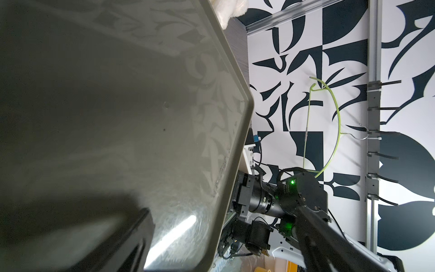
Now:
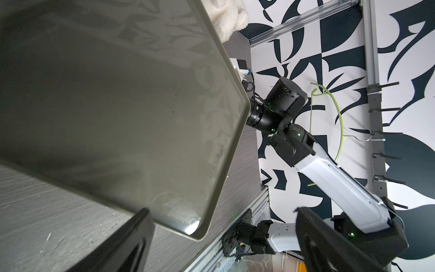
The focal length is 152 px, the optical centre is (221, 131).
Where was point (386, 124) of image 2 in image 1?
[383, 122]
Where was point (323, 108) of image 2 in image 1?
[321, 104]
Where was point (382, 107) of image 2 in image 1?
[381, 105]
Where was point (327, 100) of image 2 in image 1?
[325, 96]
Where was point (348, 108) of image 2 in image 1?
[346, 104]
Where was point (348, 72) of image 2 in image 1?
[349, 67]
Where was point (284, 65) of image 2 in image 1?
[282, 57]
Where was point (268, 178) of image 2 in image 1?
[263, 173]
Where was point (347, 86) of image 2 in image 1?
[346, 81]
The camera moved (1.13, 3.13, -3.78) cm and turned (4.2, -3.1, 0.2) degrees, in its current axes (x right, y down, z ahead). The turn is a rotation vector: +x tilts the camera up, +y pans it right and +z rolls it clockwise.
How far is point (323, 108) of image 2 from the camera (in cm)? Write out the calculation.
Match in image 1: (321, 104)
Lens distortion: small
Without the rotation = (321, 104) rotated by (-4.2, 3.1, -0.2) degrees = (332, 114)
Disparity in x = 332 - 323 = 9 px, too small to triangulate
Estimated depth ~ 65.5 cm
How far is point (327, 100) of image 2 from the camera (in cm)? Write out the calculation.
Match in image 1: (325, 96)
Lens distortion: small
Without the rotation = (325, 96) rotated by (-4.2, 3.1, -0.2) degrees = (336, 106)
Disparity in x = 336 - 327 = 9 px, too small to triangulate
Estimated depth ~ 64.5 cm
